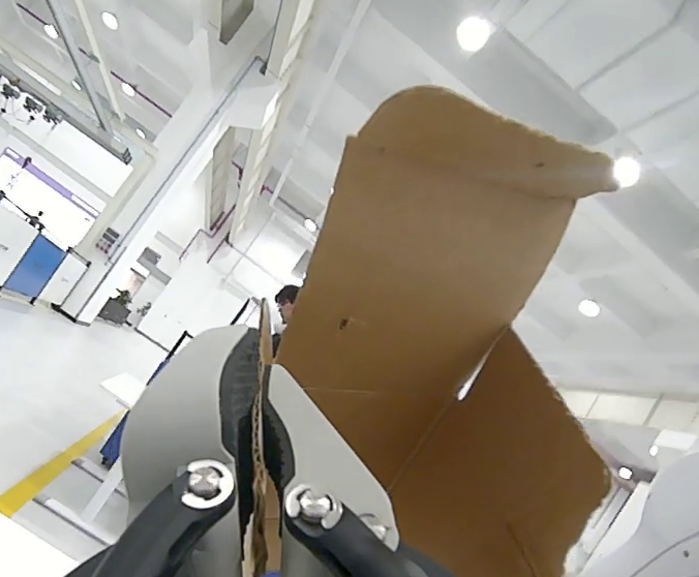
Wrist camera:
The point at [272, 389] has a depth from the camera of 0.12 metres.
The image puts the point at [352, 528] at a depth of 0.08 metres.
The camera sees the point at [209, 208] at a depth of 6.75 metres.
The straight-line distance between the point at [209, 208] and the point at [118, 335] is 2.12 metres.
